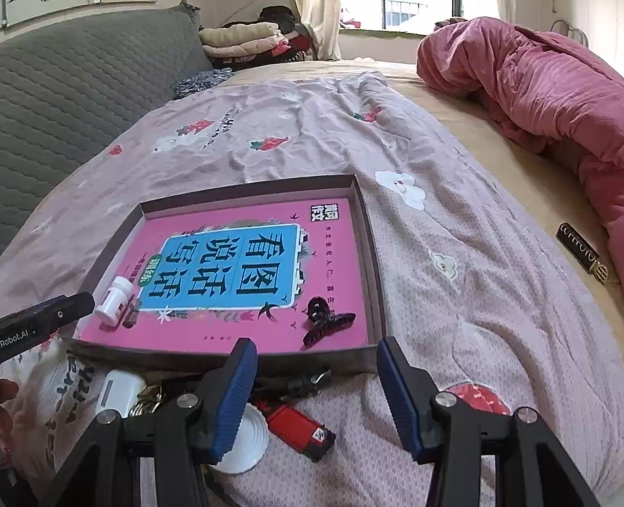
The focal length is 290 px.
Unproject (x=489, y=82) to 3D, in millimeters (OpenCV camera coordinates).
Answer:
(460, -458, 552)

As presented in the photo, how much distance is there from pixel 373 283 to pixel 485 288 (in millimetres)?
114

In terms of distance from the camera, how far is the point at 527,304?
0.706 ft

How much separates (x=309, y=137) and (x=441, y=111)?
42.0 centimetres

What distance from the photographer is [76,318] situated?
163 millimetres

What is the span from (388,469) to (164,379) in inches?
6.99

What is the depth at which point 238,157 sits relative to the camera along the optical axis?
1.542 feet

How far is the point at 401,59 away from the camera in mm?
2271

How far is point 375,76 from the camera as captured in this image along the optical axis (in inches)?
28.95

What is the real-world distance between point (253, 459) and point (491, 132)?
2.512 ft

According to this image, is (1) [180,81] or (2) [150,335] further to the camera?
(1) [180,81]

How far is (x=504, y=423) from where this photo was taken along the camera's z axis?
0.201ft

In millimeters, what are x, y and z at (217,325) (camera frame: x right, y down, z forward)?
(-80, 59, 228)

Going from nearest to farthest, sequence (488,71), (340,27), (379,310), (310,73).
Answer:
(379,310), (488,71), (310,73), (340,27)

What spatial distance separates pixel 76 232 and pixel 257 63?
5.491 feet

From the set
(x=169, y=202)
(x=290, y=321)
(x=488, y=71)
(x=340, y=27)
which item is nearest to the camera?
(x=290, y=321)

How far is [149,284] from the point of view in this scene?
0.274 metres

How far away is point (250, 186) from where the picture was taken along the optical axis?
347mm

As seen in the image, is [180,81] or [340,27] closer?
[180,81]

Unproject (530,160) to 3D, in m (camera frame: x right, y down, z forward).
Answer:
(0.462, -0.207, 0.460)

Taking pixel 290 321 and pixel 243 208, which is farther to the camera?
pixel 243 208

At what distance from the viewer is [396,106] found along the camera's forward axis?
1.793 ft

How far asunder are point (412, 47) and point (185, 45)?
2.116 m
